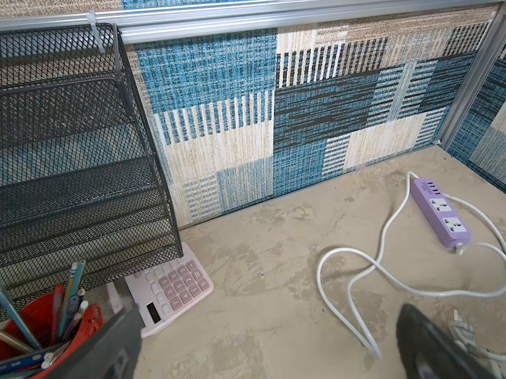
Question: Along the image's horizontal axis, which side of the jaws does the cup at pixel <26, 328> fall on?
Answer: left

Question: Toward which side of the frame must the calculator at pixel <171, 288> be moved to get to the cup at pixel <26, 328>? Say left or right.
Answer: left

